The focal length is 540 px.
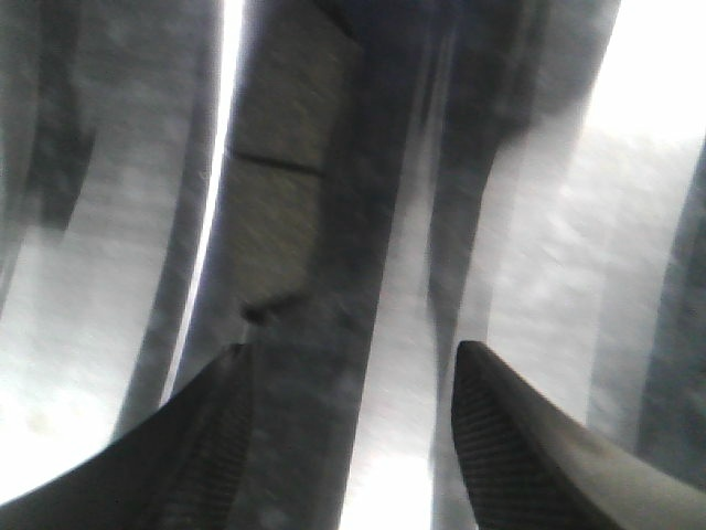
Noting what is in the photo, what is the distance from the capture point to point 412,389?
0.653ft

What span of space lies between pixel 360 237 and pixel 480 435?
0.11 m

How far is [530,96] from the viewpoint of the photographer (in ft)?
0.61

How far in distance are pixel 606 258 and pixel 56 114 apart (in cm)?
20.0

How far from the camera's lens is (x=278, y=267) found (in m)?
0.20

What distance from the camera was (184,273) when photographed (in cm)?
20.1

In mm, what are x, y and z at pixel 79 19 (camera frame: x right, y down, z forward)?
(-94, -79, 190)

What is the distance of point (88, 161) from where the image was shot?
0.649 ft

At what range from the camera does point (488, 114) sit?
0.19 meters

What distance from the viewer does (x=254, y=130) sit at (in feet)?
0.63

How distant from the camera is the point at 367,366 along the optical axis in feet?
0.65

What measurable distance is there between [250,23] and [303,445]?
153 millimetres

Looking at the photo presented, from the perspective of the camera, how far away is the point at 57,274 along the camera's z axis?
20.5cm

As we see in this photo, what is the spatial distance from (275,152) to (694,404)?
0.562ft

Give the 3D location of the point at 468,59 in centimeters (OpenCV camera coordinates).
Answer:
(3.9, -6.4, 18.5)

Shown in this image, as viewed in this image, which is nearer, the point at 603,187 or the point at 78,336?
the point at 603,187

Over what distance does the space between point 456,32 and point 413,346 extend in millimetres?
110

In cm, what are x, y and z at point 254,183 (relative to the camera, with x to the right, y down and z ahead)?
(-3.5, -2.3, 19.5)

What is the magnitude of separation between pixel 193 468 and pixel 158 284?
0.14 m
